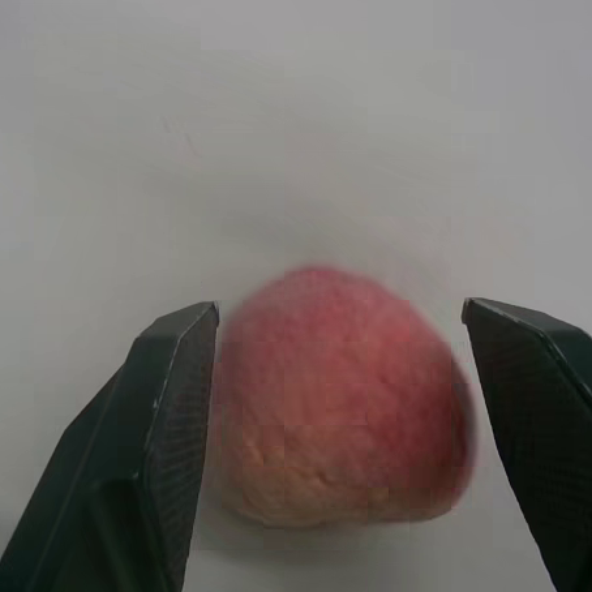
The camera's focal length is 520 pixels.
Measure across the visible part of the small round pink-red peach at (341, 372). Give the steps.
Physical size ≈ 4.6 cm
Edge pixels: (341, 270), (341, 523)
Apparent size = 523 - 270 = 253 px
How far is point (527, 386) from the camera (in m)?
0.075
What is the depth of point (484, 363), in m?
0.088
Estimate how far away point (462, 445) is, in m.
0.089
